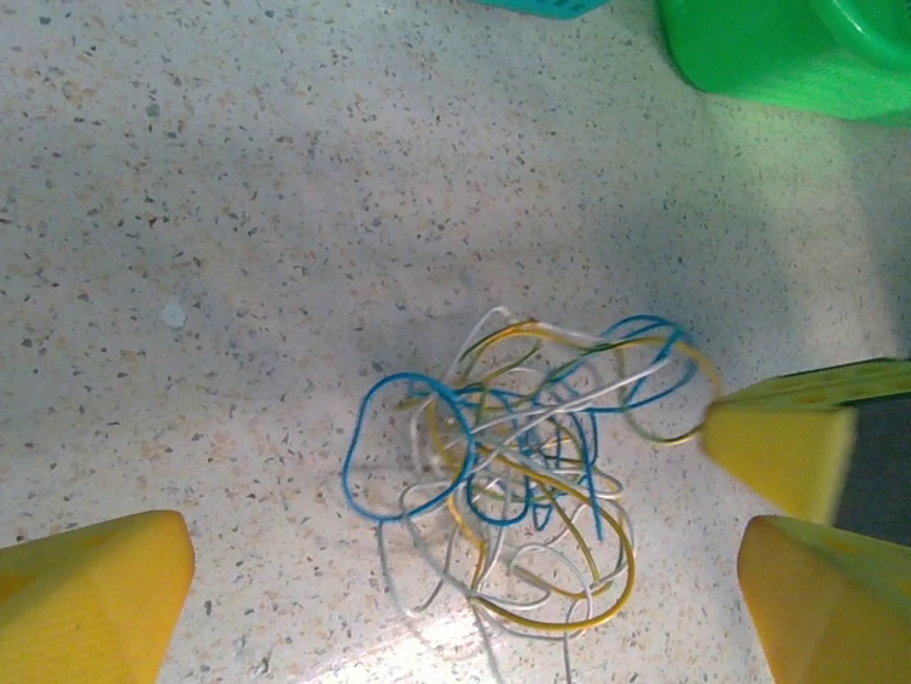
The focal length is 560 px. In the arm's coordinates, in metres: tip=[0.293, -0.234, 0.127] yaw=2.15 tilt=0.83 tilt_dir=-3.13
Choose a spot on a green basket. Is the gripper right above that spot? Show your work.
Green basket: at (833, 57)
Where the gripper would land: (294, 497)
Offset right in the picture ≈ 0.225 m
Offset up in the picture ≈ 0.205 m
Picture right, in the arm's axes = (cos(yaw), sin(yaw)) = (cos(2.15), sin(2.15)) = (-0.547, 0.837)
Picture up, in the arm's axes = (-sin(yaw), cos(yaw)) = (-0.837, -0.547)
Move = offset right × picture right + offset up × picture up = 0.225 × (-0.547, 0.837) + 0.205 × (-0.837, -0.547) = (-0.295, 0.076) m
Target = tip + move = (0.293, -0.234) + (-0.295, 0.076) = (-0.002, -0.158) m
Length of the move = √((-0.295)² + 0.076²) = 0.305 m
Lined up (within 0.02 m)? 0.305 ≥ 0.02, so no
